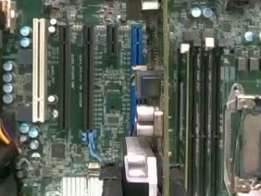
Tell me how far into the scene the motherboard at pixel column 258, row 16 sits, measured from the camera. Measure in millimeters. Leave out the unit. -> 314
Straight-line distance, the motherboard at pixel column 258, row 16 to point column 44, row 73? Measure in millimeters. Leave out the unit. -> 189
In the actual world, point column 89, row 118 is how far from point column 181, row 14? Measure in millimeters. Leave out the unit. -> 120
How far back from the lens is point column 78, row 57? Measure in millimeters. Leave out the unit. -> 311
